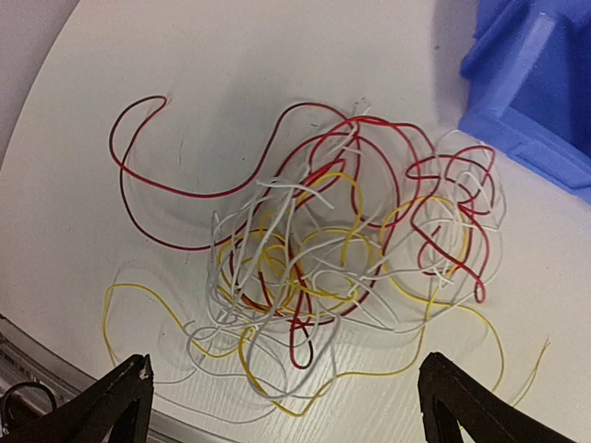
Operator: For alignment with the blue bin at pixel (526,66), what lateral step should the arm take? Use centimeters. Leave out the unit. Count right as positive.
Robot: 12.6
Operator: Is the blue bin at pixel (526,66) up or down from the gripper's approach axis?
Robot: up
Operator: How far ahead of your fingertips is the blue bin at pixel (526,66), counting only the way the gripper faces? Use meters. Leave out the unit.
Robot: 0.079
